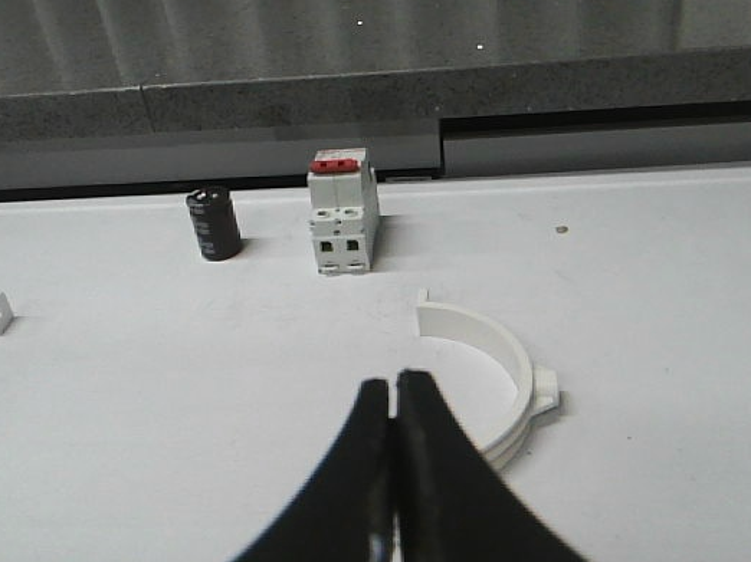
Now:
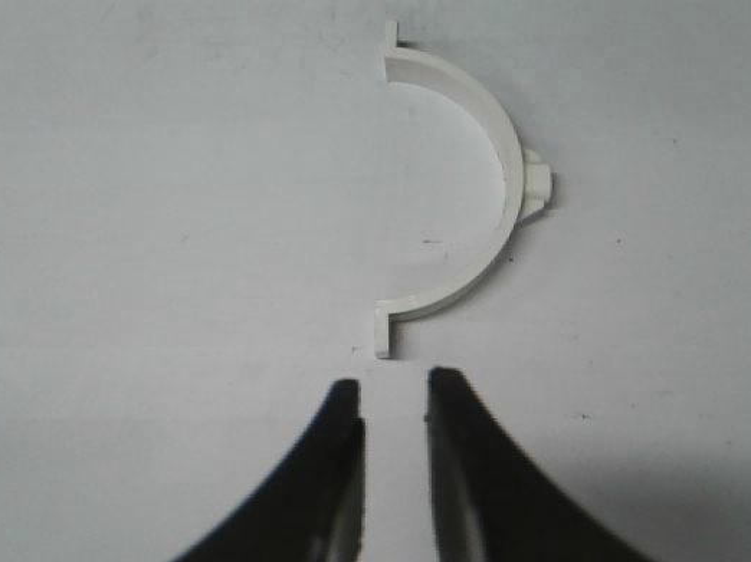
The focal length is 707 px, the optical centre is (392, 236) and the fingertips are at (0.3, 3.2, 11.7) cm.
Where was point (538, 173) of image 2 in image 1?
[545, 375]
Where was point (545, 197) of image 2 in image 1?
[554, 396]
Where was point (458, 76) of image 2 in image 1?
[476, 316]
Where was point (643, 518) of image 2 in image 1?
out of view
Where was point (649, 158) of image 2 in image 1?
[645, 381]
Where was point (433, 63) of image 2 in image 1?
[456, 309]
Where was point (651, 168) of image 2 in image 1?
[648, 388]
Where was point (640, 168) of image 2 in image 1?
[639, 388]
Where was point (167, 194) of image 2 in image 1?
[229, 408]
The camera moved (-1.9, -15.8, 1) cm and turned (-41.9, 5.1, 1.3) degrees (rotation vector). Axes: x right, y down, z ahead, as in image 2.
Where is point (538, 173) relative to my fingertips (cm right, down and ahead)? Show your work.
Same point in image 1: (545, 375)
Lens distortion: small
Without the rotation = (545, 375) rotated by (41.9, -5.1, -1.3) degrees = (491, -187)
Disparity in y = -187 - 173 = -360 px
Pixels from centre = -187 - 236 = -423 px
Depth = (focal length × move down - pixels from centre × move ahead) / disparity = (707 × (-15.8) - (-423) × 1) / (-360) = (-11170.6 - (-423)) / (-360) = -10747.6 / (-360) = 29.9 cm
Right of the camera = (x - centre x) × depth / focal length = (538 - 392) × 29.9 / 707 = 6.2 cm
Down from the camera = (y - centre y) × depth / focal length = (173 - 236) × 29.9 / 707 = -2.7 cm
From the fingertips = (right, down, depth) - fingertips = (6.2, -2.7, 29.9) - (0.3, 3.2, 11.7) = (5.9, -5.9, 18.2) cm
Is that point where the fingertips would close? no
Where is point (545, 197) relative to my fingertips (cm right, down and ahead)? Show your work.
Same point in image 1: (554, 396)
Lens distortion: small
Without the rotation = (554, 396) rotated by (41.9, -5.1, -1.3) degrees = (498, -160)
Disparity in y = -160 - 197 = -357 px
Pixels from centre = -160 - 236 = -396 px
Depth = (focal length × move down - pixels from centre × move ahead) / disparity = (707 × (-15.8) - (-396) × 1) / (-357) = (-11170.6 - (-396)) / (-357) = -10774.6 / (-357) = 30.2 cm
Right of the camera = (x - centre x) × depth / focal length = (545 - 392) × 30.2 / 707 = 6.5 cm
Down from the camera = (y - centre y) × depth / focal length = (197 - 236) × 30.2 / 707 = -1.7 cm
From the fingertips = (right, down, depth) - fingertips = (6.5, -1.7, 30.2) - (0.3, 3.2, 11.7) = (6.2, -4.9, 18.5) cm
Is that point where the fingertips would close? no
